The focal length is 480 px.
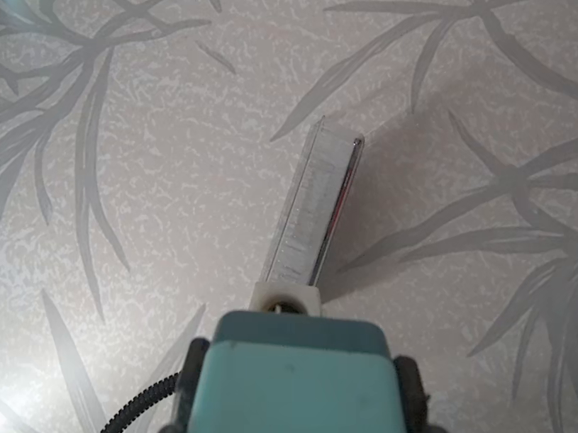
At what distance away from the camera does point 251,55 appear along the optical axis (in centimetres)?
67.4

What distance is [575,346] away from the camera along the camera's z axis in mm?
626

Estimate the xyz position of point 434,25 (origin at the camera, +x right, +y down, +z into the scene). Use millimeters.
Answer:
(201, -248, 639)

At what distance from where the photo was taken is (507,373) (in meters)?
0.64

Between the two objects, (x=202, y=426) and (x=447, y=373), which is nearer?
(x=202, y=426)

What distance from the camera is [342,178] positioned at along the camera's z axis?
22.08 inches

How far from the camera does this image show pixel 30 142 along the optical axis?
71.9cm

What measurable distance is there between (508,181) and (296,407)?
0.62 metres

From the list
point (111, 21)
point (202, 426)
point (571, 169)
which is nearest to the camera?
point (202, 426)

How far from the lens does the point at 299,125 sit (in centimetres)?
66.8

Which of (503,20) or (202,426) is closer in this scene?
(202,426)

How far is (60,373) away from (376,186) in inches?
20.42

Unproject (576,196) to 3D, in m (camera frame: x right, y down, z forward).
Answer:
(0.377, -0.026, 0.621)

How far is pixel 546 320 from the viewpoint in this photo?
63.1cm

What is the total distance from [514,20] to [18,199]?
0.75 metres

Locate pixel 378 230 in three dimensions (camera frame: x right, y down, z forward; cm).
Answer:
(12.2, 1.7, 65.9)

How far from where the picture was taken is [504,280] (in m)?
0.64

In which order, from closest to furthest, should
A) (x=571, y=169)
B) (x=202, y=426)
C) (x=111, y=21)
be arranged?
(x=202, y=426) → (x=571, y=169) → (x=111, y=21)

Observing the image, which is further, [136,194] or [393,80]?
[136,194]

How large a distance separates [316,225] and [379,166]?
0.476ft

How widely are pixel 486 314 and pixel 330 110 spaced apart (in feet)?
1.08

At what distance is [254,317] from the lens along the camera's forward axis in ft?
0.36

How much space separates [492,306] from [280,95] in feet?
1.29
